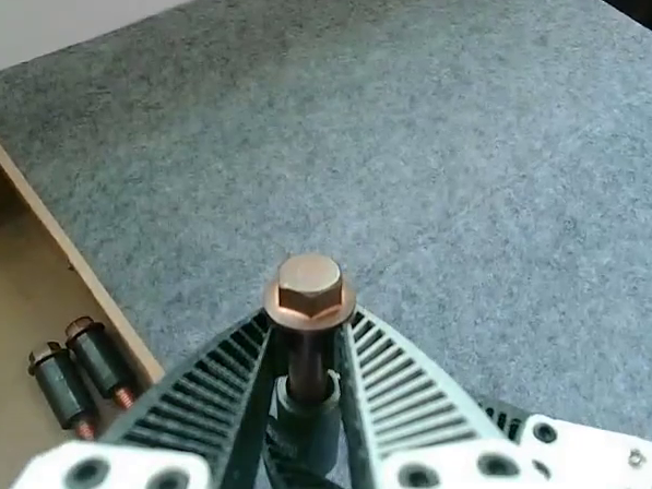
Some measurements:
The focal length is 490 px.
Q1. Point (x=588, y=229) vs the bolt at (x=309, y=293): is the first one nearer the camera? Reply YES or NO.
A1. NO.

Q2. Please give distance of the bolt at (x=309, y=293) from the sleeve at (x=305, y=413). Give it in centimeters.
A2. Around 3.7 cm.

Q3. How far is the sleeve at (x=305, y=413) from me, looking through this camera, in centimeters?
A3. Around 12.3 cm.

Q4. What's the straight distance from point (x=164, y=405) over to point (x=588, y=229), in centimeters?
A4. Around 33.9 cm.

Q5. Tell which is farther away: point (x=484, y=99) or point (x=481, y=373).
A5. Point (x=484, y=99).

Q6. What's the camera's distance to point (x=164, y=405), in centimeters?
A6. Around 9.1 cm.

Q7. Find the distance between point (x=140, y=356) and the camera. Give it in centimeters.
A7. Around 20.4 cm.

